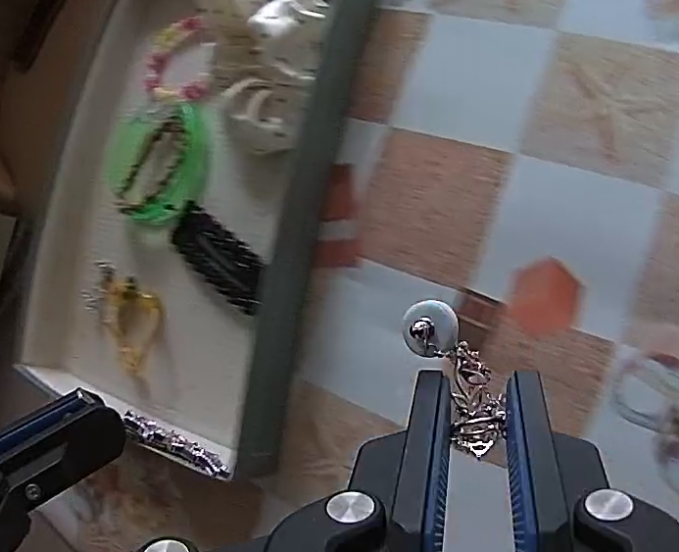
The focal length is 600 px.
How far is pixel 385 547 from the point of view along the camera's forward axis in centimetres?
7.4

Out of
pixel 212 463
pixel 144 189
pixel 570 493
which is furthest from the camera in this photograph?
pixel 144 189

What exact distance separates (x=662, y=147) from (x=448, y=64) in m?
0.111

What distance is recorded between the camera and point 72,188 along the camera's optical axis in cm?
38.8

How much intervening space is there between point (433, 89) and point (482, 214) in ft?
0.224

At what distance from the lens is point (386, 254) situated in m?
0.274

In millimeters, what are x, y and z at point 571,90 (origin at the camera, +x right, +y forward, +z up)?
(99, 239, 81)

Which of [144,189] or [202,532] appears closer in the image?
[202,532]

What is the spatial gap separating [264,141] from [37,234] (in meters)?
0.191

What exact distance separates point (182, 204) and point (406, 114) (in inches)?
5.44

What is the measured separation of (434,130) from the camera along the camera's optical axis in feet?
0.889

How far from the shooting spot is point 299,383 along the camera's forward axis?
28.9 cm

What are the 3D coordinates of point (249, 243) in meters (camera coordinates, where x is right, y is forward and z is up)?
(-0.047, 0.312, 0.016)

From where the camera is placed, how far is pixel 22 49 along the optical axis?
78.0 centimetres

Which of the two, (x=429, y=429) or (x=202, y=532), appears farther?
(x=202, y=532)

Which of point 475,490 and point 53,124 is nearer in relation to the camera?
point 475,490

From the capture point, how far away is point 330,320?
11.19 inches

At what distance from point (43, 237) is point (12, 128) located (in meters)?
0.506

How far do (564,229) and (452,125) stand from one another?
0.073 m

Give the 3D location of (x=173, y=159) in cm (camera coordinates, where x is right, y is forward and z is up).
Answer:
(-10.2, 35.0, 6.8)

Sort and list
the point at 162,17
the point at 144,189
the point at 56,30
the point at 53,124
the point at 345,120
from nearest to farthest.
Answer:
the point at 345,120
the point at 144,189
the point at 162,17
the point at 53,124
the point at 56,30

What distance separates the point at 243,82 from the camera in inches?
11.66

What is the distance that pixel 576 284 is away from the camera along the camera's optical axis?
0.744 ft
